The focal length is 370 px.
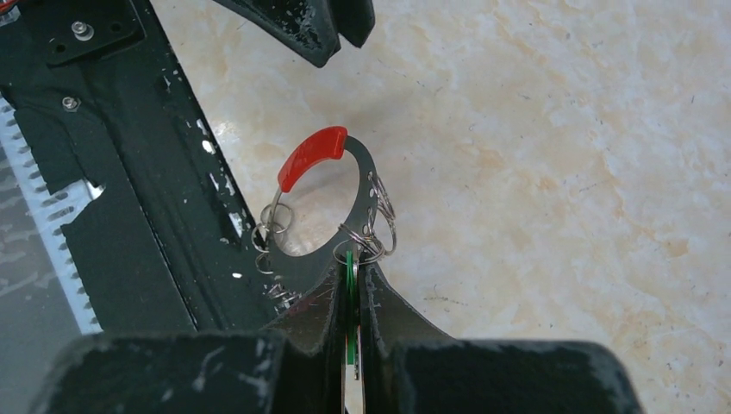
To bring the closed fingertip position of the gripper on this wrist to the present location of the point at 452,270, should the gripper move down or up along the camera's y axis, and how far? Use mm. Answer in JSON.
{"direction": "down", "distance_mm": 24}

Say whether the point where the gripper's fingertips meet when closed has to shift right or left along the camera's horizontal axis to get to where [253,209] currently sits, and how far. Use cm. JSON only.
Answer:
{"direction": "left", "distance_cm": 7.6}

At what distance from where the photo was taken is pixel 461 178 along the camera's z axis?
28.1 centimetres

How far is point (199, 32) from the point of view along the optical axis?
285 mm

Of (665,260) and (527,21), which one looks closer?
(665,260)

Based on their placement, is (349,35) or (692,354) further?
(692,354)

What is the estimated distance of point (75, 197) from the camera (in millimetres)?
254

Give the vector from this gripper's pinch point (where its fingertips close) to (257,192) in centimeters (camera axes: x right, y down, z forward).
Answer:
(-7.4, -3.3, 12.0)

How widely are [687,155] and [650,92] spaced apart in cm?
5.9

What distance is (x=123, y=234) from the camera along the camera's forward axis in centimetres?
25.3

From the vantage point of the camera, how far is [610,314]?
27.4cm

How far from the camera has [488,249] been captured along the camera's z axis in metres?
0.275

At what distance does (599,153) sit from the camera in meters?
0.293

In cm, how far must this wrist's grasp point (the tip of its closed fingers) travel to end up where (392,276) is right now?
12.4

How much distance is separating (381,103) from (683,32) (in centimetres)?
26.9

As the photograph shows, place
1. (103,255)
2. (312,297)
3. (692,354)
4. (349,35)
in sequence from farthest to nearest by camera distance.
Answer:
1. (692,354)
2. (103,255)
3. (349,35)
4. (312,297)

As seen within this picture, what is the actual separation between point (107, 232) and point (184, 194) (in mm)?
56

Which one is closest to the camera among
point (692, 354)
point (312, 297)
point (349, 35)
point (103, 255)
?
point (312, 297)

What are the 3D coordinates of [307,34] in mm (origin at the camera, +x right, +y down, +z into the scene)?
(-19, -58, 124)

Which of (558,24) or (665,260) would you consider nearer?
(665,260)

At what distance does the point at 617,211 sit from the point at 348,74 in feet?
0.767

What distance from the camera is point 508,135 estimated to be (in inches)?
11.38

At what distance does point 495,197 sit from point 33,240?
32.6 cm

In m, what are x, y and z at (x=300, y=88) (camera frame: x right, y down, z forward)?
(-0.050, -0.092, 0.283)

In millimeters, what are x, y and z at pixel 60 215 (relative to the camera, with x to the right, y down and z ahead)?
(-209, 4, 252)

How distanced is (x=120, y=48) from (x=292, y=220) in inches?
7.20

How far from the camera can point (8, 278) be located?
245mm
